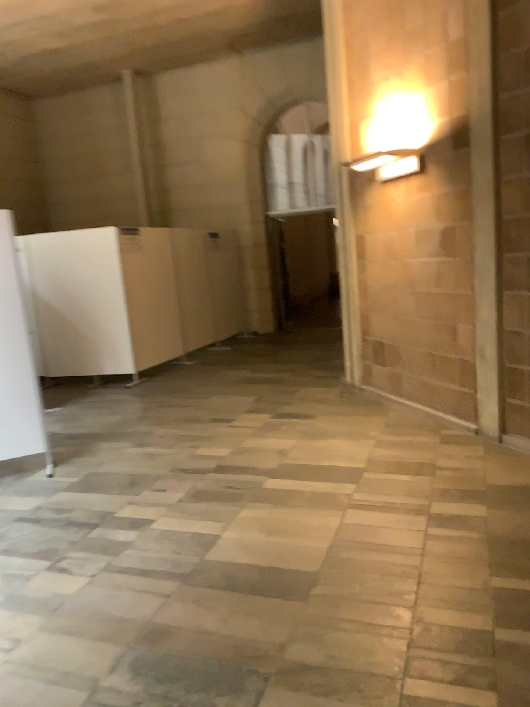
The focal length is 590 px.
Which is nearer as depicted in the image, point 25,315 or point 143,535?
point 143,535

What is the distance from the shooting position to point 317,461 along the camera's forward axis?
4.12 m

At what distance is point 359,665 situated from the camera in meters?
2.12

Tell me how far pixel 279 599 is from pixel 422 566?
27.2 inches

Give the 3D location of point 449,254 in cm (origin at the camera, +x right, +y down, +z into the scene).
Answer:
(138, -73, 440)

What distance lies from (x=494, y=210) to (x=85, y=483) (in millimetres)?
3320

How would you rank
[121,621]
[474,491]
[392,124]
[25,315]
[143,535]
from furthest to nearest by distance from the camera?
1. [392,124]
2. [25,315]
3. [474,491]
4. [143,535]
5. [121,621]

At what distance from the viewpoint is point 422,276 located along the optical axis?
473cm

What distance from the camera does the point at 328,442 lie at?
4496 millimetres

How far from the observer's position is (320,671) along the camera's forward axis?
6.91ft

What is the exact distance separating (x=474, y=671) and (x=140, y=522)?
1.97 metres

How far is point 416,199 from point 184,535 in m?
3.11

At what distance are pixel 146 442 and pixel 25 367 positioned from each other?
1.11 meters

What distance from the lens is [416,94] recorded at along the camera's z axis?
14.6ft

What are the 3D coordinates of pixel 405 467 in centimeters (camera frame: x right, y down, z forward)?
(93, 77, 391)

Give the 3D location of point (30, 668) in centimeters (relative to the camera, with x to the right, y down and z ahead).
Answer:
(-89, 120, 222)

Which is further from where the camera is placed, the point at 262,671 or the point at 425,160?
the point at 425,160

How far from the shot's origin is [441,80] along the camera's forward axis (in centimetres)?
423

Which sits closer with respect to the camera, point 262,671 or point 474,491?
point 262,671

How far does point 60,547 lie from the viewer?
316 centimetres

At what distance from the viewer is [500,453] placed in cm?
407

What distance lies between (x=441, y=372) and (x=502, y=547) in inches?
79.7

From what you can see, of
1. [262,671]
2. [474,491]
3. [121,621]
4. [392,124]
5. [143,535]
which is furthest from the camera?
[392,124]
